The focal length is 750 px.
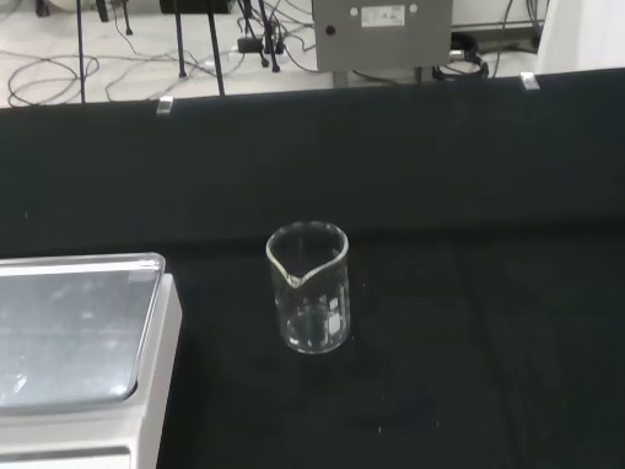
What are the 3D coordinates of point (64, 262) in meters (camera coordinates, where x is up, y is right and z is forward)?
(-0.024, -0.212, 0.649)

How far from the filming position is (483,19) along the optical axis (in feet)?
9.004

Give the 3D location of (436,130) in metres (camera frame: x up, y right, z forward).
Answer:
(0.130, 0.155, 0.933)

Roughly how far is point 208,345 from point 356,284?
15.3cm

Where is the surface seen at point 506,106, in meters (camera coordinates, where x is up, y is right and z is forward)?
(0.168, 0.253, 0.974)

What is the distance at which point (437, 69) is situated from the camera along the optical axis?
8.491 ft

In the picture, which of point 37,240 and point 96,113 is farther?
point 96,113

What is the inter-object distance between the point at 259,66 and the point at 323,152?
1.970 meters

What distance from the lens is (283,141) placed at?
0.932 meters

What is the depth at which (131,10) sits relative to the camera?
3.273m

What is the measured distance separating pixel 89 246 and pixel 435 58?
6.145ft

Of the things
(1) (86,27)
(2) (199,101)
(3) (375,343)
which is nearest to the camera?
(3) (375,343)

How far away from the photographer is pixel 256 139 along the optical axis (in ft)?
3.078

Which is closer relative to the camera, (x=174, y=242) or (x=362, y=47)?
(x=174, y=242)

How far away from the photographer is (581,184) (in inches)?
32.70

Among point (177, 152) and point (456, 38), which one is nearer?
point (177, 152)

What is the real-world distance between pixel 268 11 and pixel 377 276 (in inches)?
96.25

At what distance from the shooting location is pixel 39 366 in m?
0.561

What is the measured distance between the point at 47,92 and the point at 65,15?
72.3cm

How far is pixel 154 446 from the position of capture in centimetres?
55.7

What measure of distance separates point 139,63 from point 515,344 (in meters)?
2.474

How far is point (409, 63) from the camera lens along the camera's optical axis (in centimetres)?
245.7

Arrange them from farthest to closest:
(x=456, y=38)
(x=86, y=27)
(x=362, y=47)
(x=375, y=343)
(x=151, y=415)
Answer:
(x=86, y=27), (x=456, y=38), (x=362, y=47), (x=375, y=343), (x=151, y=415)
